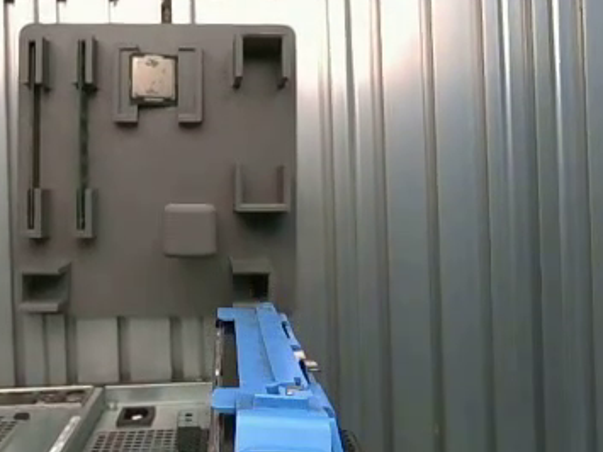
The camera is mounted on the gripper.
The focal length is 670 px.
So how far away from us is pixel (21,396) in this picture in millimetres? 465
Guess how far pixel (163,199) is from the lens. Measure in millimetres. 493
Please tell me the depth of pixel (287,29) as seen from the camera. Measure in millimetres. 490
